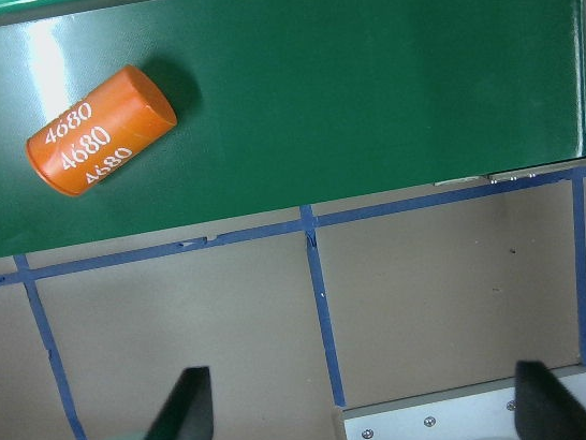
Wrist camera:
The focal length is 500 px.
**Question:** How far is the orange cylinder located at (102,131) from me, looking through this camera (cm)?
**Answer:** ~30.8cm.

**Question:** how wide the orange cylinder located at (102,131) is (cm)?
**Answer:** ~4.6cm.

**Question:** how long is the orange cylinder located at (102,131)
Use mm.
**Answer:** ~92mm.

